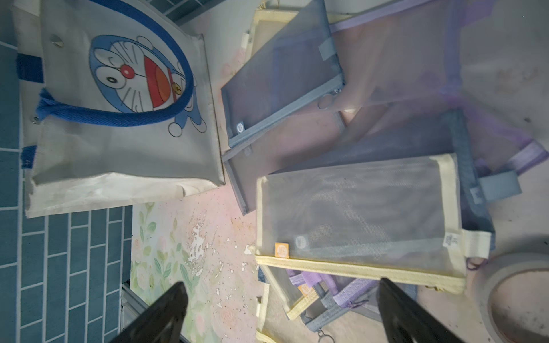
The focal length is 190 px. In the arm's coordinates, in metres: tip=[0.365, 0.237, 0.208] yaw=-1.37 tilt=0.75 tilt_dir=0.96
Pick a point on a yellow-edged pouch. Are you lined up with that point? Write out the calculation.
Yellow-edged pouch: pixel (356, 213)
Where the gripper would land if lowered vertically: (347, 232)
Gap right in the image ≈ 0.009 m
Gap up in the image ≈ 0.020 m
Image right, in the arm's axes = (cos(yaw), sin(yaw)) = (cos(-1.37), sin(-1.37)) = (0.199, -0.980)
Image up, in the arm's axes = (-sin(yaw), cos(yaw)) = (0.980, 0.199)
Move = gap right × image right + gap up × image up = 0.009 × (0.199, -0.980) + 0.020 × (0.980, 0.199) = (0.021, -0.005) m
Goal = tip + move = (0.365, 0.237) + (0.021, -0.005) = (0.386, 0.232) m
Length of the move = √(0.021² + (-0.005)²) = 0.022 m
Lined up (within 0.02 m)? 0.022 ≥ 0.02, so no
